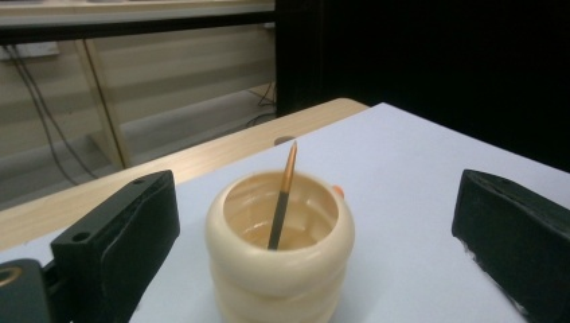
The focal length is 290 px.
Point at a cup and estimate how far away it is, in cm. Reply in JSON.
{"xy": [277, 285], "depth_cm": 16.8}
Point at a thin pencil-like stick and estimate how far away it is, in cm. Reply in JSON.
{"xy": [289, 168], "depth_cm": 22.5}
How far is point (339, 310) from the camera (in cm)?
24.0
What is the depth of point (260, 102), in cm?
214.7
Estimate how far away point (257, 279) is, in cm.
16.8
